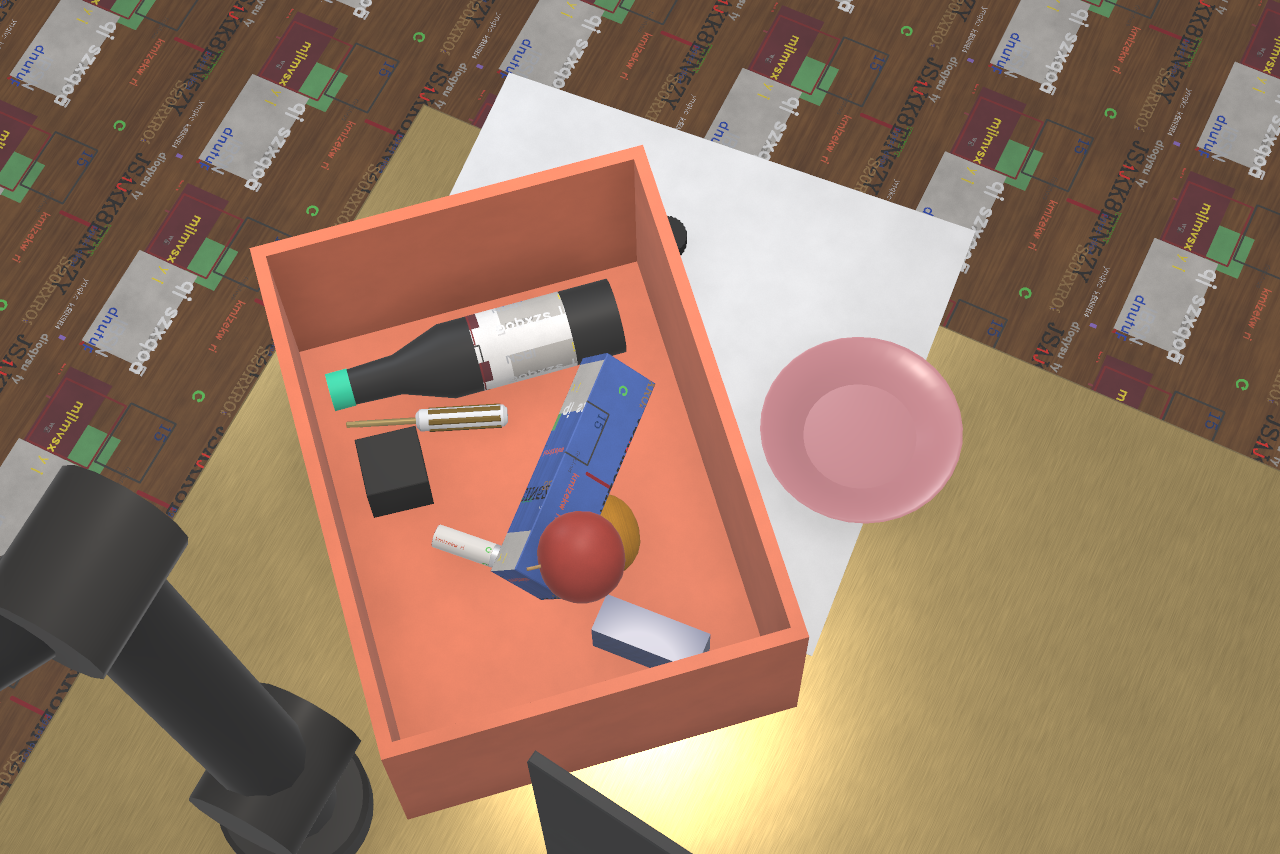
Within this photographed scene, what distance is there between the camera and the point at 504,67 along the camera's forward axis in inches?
119.30

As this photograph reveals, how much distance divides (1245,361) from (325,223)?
1.16 metres

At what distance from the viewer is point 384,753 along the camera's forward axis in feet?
5.11

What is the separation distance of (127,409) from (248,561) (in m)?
1.11

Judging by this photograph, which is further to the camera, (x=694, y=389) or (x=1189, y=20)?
(x=1189, y=20)

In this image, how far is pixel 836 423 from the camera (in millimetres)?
1827

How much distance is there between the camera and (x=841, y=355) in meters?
1.84

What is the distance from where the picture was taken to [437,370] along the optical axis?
1.79 m

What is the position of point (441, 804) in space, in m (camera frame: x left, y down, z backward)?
(0.145, 0.275, -1.701)

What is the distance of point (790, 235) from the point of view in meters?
1.90

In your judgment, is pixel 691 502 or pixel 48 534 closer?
pixel 48 534

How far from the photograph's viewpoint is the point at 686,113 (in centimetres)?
300.0

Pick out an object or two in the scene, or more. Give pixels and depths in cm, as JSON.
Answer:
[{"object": "bottle", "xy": [491, 348], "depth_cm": 179.4}]

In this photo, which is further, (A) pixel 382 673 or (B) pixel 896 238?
(B) pixel 896 238

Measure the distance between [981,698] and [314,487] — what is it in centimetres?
52.1

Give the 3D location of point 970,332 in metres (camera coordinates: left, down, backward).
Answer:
(-0.407, -0.116, -2.874)

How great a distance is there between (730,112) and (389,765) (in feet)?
5.21

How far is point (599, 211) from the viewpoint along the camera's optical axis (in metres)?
1.79
